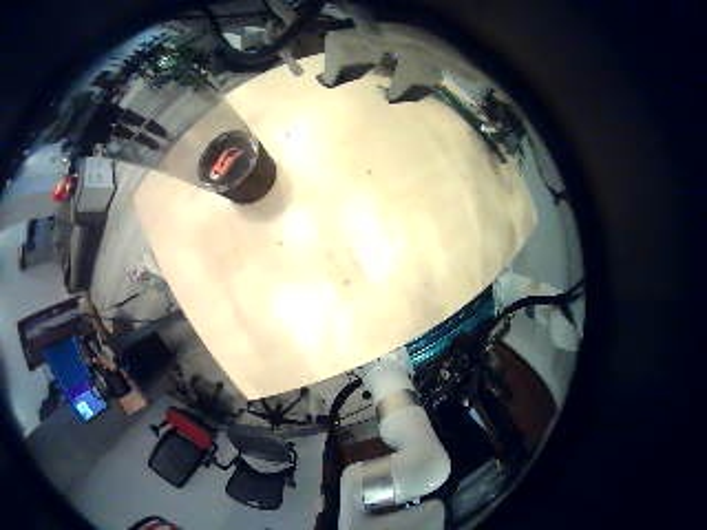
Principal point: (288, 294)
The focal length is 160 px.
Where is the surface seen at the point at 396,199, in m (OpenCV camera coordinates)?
(0.199, -0.173, 0.243)

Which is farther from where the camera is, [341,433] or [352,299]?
[341,433]

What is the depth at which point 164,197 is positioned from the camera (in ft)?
1.113

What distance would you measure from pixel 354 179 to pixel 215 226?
297mm

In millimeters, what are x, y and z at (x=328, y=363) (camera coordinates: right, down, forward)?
(90, 157, 350)

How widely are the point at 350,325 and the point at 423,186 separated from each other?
1.043 ft

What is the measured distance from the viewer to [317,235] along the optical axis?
29.2 cm

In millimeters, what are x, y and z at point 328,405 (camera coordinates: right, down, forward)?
(366, 1025, 1311)

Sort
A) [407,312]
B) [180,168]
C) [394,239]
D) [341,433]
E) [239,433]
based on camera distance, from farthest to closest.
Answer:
[341,433] → [239,433] → [407,312] → [394,239] → [180,168]

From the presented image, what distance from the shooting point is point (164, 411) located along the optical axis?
55.58 inches

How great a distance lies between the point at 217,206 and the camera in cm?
31.7

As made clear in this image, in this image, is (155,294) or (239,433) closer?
(239,433)

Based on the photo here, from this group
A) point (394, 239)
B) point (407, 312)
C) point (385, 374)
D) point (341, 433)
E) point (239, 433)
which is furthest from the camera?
point (341, 433)

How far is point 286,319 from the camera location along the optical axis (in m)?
0.344

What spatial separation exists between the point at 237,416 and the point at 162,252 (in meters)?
1.975

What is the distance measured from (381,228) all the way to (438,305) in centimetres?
20.3

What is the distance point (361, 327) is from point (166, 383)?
2486 mm

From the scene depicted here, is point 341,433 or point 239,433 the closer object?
point 239,433

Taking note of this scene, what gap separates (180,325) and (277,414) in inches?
50.21

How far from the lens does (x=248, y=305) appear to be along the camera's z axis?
35.6 centimetres

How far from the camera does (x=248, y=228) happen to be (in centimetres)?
31.5

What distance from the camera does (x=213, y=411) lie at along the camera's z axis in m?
1.658

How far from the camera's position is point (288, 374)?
0.380m
